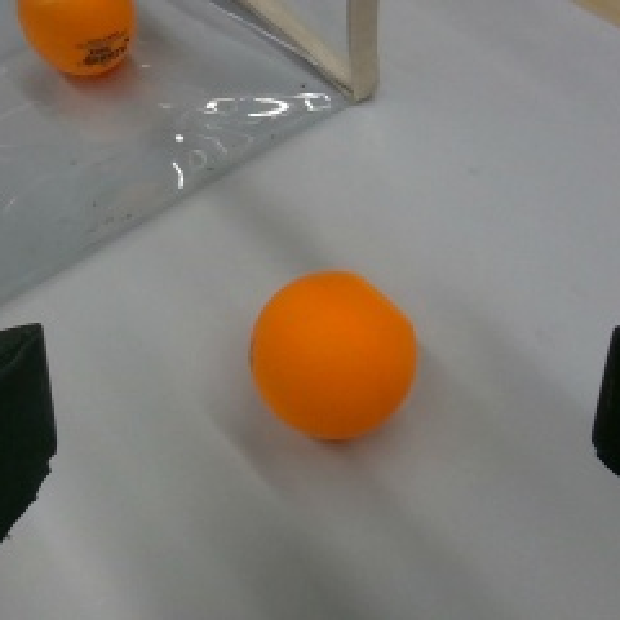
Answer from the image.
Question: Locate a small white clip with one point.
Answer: I'd need a view that shows the small white clip, and this one doesn't.

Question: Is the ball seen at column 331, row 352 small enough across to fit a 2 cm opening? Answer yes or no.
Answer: no

